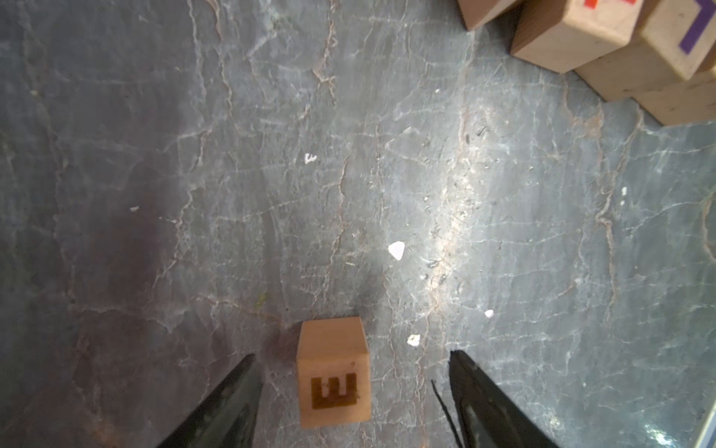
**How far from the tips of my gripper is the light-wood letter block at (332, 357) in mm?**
10mm

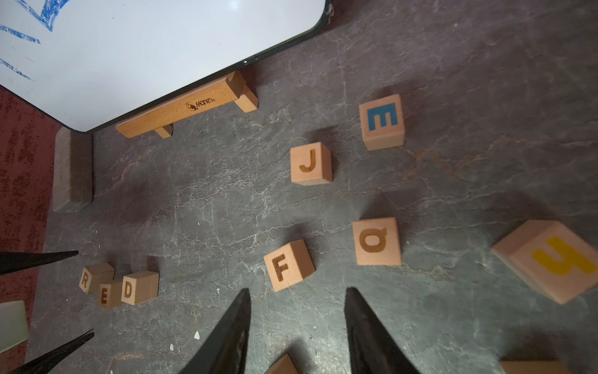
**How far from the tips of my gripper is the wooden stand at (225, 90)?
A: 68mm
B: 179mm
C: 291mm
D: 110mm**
B

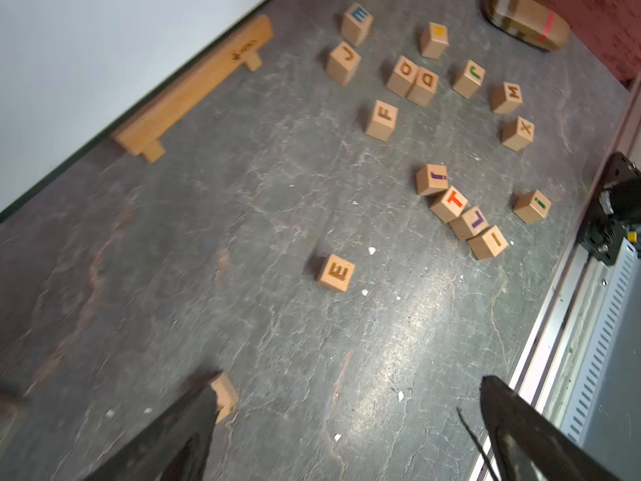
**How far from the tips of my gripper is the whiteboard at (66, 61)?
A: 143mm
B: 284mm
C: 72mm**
B

